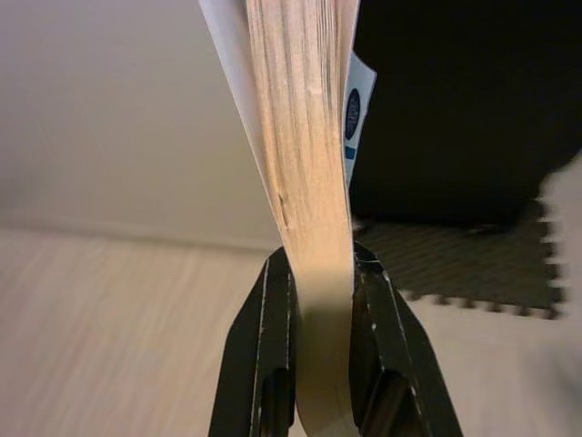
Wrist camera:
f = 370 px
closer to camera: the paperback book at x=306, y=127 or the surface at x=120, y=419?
The paperback book at x=306, y=127 sits closer.
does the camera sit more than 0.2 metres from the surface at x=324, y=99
no
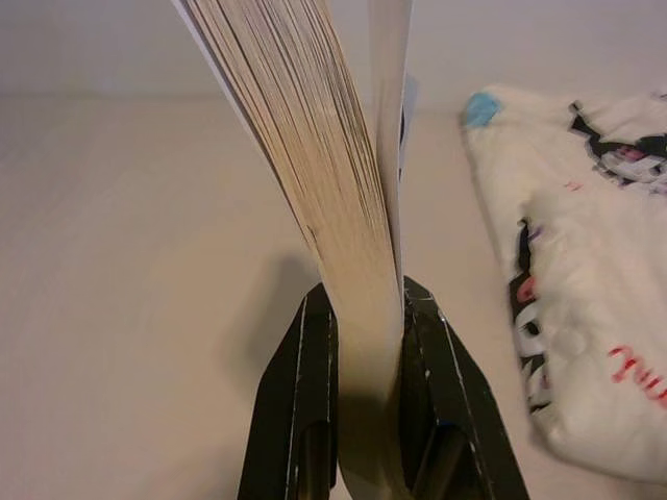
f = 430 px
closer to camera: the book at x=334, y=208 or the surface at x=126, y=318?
The book at x=334, y=208 sits closer.
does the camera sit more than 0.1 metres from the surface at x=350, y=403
no
